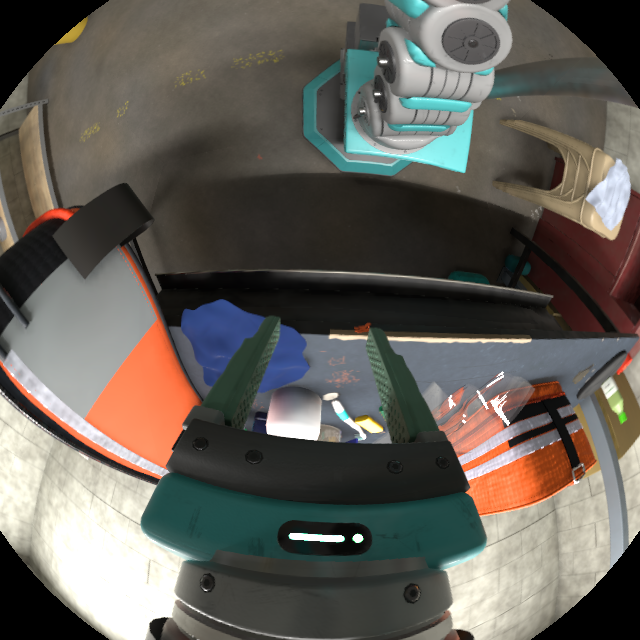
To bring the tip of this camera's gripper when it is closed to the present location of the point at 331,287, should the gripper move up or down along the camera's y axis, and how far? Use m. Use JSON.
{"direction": "up", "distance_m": 0.052}

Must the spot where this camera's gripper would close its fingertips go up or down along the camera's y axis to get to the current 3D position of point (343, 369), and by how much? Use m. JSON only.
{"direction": "down", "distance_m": 0.048}

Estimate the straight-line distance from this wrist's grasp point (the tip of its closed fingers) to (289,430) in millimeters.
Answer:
149

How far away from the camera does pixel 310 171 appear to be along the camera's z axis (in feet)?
2.656

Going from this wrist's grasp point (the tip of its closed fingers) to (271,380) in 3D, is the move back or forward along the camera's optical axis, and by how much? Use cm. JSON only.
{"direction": "forward", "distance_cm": 10.3}

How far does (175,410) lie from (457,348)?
378 mm

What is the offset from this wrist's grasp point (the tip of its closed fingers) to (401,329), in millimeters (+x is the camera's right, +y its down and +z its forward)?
(81, 1, 61)

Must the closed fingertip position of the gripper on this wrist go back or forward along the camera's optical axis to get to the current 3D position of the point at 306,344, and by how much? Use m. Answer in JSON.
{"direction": "forward", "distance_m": 0.062}

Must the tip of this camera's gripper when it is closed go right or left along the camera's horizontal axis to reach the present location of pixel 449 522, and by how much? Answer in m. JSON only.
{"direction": "right", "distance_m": 0.027}

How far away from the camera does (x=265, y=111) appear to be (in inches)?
24.64

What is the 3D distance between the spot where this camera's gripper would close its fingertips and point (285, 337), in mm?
69

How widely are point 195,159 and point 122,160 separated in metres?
0.495

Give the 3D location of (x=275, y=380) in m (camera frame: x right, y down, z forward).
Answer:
(-0.055, 0.075, 0.274)

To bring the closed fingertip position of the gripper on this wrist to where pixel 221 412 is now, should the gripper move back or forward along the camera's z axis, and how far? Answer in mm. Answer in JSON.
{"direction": "back", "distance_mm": 97}

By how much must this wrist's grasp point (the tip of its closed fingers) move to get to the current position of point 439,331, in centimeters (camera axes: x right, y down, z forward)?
(12.6, 0.3, 5.9)

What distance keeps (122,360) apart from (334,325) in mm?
214

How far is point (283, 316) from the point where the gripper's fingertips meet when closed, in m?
0.109

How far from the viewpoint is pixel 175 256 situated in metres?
1.097

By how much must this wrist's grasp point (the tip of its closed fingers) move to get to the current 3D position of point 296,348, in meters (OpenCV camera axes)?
(-0.027, 0.020, 0.065)

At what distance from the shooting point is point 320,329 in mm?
229
